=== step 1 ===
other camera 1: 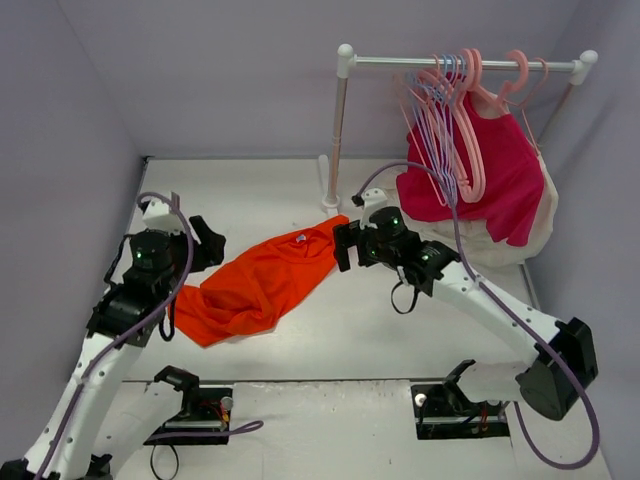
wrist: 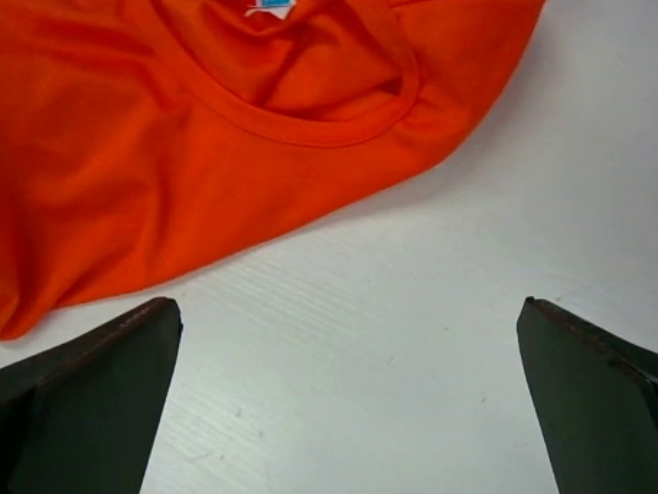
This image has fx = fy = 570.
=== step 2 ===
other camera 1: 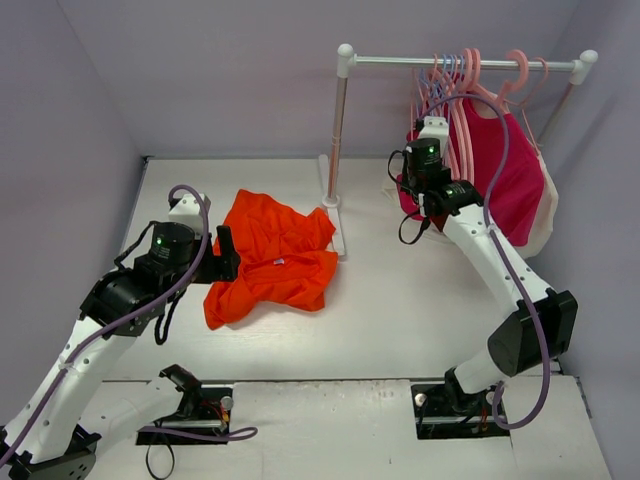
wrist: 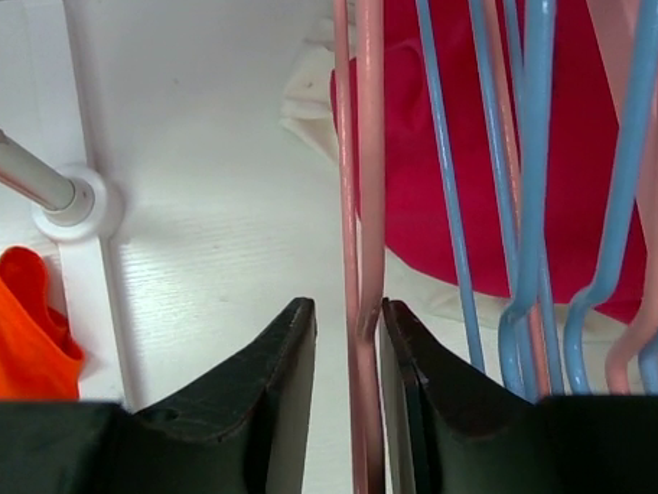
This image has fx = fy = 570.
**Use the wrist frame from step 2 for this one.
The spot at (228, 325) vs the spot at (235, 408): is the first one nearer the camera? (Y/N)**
N

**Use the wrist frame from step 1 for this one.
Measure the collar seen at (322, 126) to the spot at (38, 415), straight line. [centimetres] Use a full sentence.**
A string stretched from the collar seen at (322, 126) to the spot at (38, 415) would measure 24.6 cm.

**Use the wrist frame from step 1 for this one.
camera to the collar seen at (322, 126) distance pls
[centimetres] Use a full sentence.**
Seen from the camera, the collar seen at (322, 126) lies at a depth of 31.0 cm.

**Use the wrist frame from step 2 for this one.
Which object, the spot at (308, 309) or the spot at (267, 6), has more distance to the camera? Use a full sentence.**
For the spot at (308, 309) versus the spot at (267, 6), the deeper object is the spot at (267, 6).

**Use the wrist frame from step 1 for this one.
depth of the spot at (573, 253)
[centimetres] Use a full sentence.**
From where the picture was taken, the spot at (573, 253) is about 30.9 cm away.

